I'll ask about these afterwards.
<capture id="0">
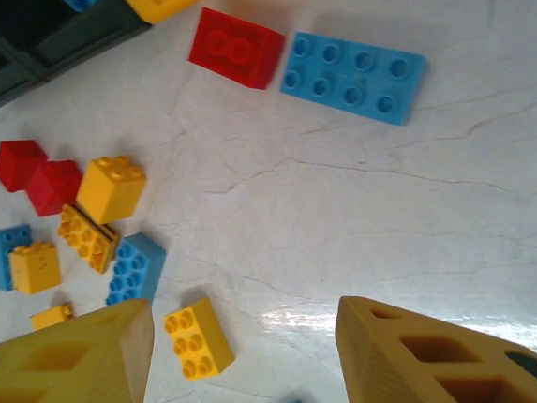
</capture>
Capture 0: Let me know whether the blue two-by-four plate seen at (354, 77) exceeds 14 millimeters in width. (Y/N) Y
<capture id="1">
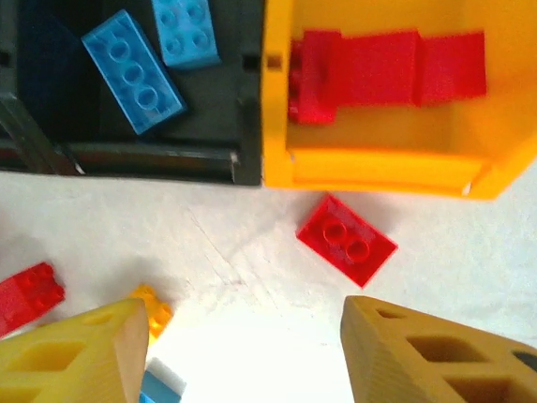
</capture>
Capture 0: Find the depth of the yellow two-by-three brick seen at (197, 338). 249 millimeters
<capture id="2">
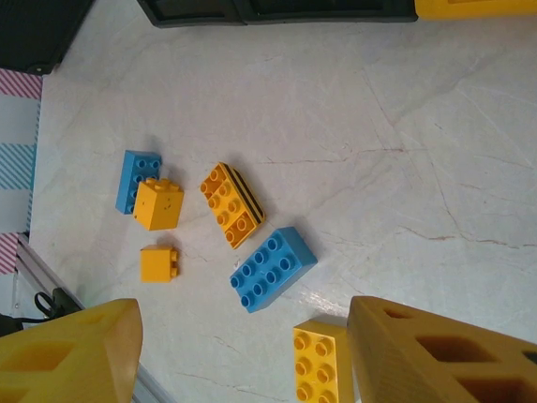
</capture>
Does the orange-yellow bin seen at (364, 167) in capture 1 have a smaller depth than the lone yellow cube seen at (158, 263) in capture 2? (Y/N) Y
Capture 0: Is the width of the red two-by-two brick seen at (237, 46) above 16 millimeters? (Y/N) Y
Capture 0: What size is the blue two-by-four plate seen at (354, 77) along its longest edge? 63 millimeters
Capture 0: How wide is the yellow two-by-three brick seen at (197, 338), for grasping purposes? 37 millimeters
